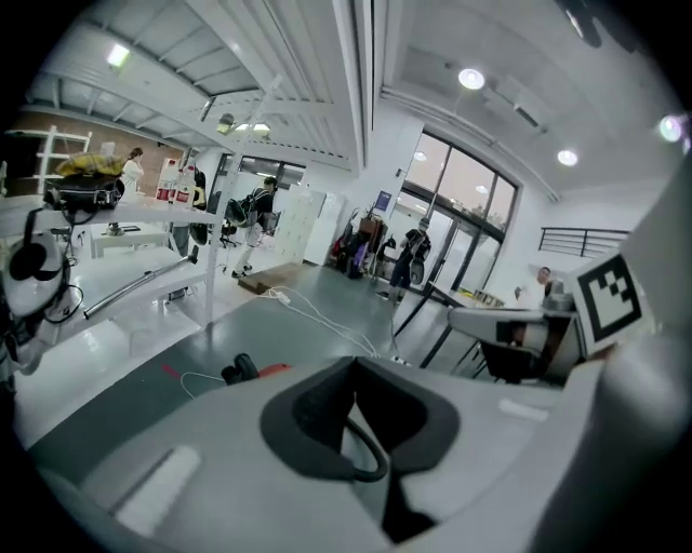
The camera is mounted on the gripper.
Operator: How far off is the spot at pixel (489,314) from whoever took this picture?
(1) 0.08 meters
(2) 0.12 meters
(3) 0.18 meters
Robot: 2
Operator: How far is the spot at pixel (498,270) from me, looking through this camera?
(1) 6.41 meters
(2) 3.78 meters
(3) 10.89 meters
Robot: 2
Operator: From the camera's viewpoint, is the spot at pixel (297,281) closer in than the spot at pixel (455,271)?
(1) Yes
(2) No
Robot: 1
Operator: How far back from the lens is the spot at pixel (262,315)?
(1) 1.28 meters
(2) 0.64 meters
Robot: 1
Operator: Tell me which of the spot at pixel (288,234) and the spot at pixel (460,341) is more distant from the lens.
(1) the spot at pixel (460,341)
(2) the spot at pixel (288,234)
Robot: 2
